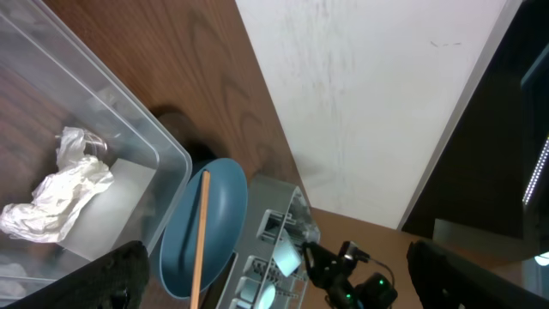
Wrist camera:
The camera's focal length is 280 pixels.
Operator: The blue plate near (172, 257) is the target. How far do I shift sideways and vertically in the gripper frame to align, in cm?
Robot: Move the gripper 15 centimeters to the left and 24 centimeters down.
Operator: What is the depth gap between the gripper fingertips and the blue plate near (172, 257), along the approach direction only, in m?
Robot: About 0.23 meters.
